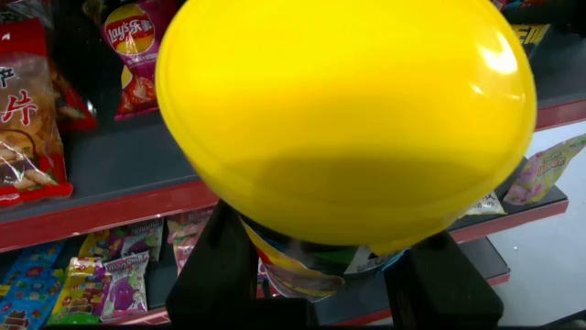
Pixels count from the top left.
[request] Where along the depth axis is the point at (97, 99), counting from the camera?
[reply] I'd say 54.2 centimeters.
[request] Need to know the nearer one: the point at (526, 296) or the point at (91, 25).
[reply] The point at (91, 25) is in front.
[request] Depth estimate for the point at (80, 103), please.
[reply] Estimated at 49.8 centimeters.
